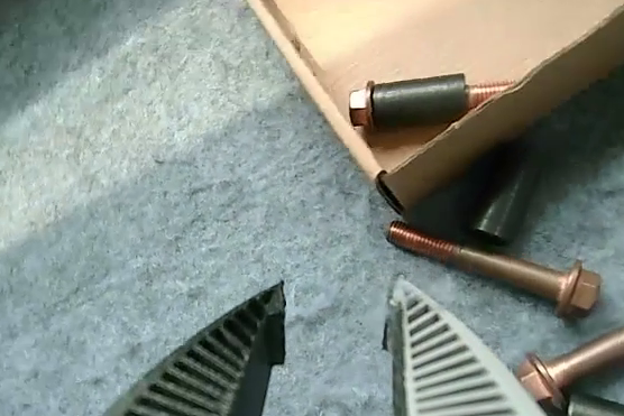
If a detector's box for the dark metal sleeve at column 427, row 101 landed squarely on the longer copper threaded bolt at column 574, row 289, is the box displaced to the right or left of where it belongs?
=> right
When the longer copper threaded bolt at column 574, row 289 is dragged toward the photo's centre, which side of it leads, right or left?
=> left
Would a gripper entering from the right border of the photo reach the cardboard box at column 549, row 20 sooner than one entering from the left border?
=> yes
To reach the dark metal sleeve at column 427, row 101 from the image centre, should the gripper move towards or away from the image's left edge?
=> away from
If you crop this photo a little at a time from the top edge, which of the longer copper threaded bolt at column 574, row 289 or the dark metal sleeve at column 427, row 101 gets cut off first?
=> the dark metal sleeve
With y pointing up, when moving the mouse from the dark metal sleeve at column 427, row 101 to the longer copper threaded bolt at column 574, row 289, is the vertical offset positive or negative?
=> negative
